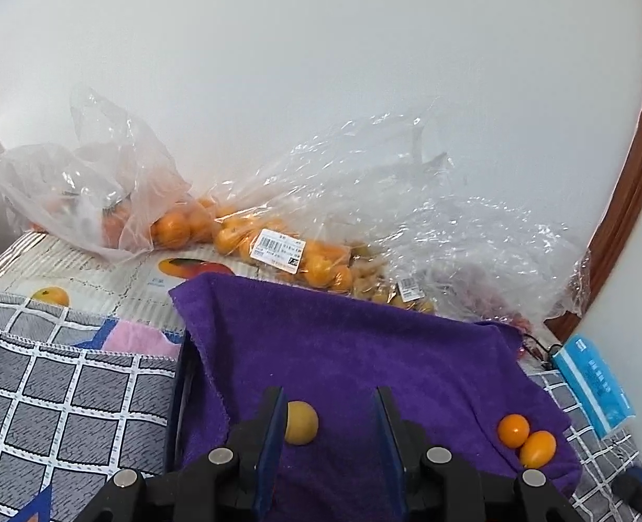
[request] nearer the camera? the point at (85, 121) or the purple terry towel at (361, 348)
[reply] point at (85, 121)
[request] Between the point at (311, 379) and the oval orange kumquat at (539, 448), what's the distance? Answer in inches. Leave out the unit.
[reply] 8.2
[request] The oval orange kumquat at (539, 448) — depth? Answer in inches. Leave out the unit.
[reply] 7.5
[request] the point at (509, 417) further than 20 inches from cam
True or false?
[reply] False
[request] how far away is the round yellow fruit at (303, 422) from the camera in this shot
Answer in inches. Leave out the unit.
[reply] 6.7
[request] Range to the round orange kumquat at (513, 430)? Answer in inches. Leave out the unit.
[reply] 8.3
